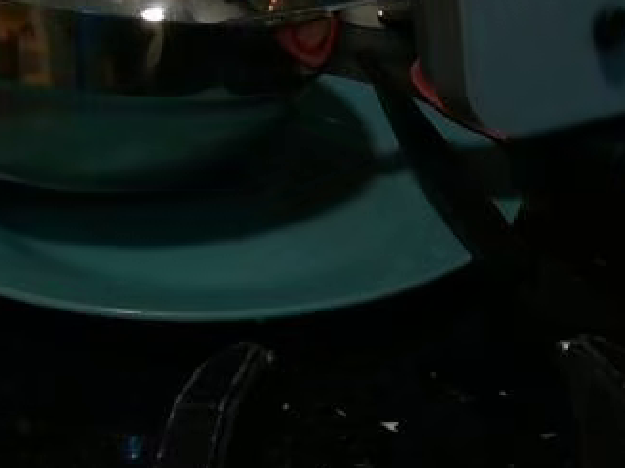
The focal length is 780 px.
What's the camera depth reading for the surface at x=555, y=289? Answer in mm.

233

Pick the nearer of the surface at x=102, y=176 and the surface at x=534, y=0.

surface at x=534, y=0

Any idea how far the surface at x=555, y=289 is from the surface at x=102, y=176? Answer in mm.

140

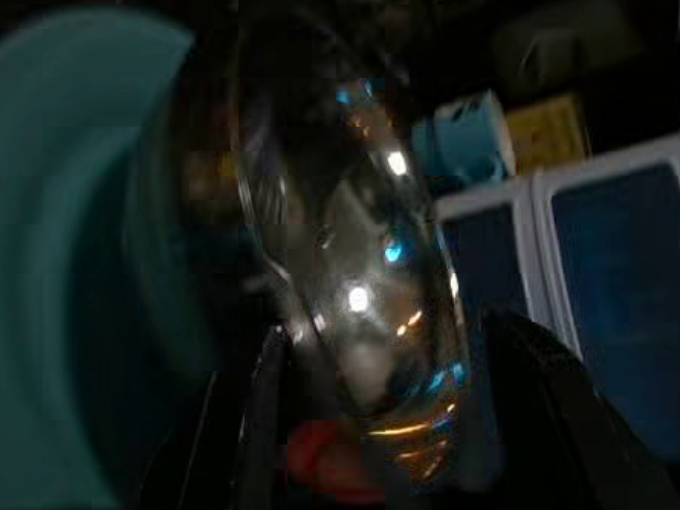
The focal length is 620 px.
What's the camera depth reading for the surface at x=80, y=40? Answer in mm.

199

Pick the nearer of the surface at x=338, y=313 and the surface at x=553, y=258.

surface at x=338, y=313

Any idea how far the surface at x=80, y=40 is from the surface at x=159, y=29? Answer in mm.

44

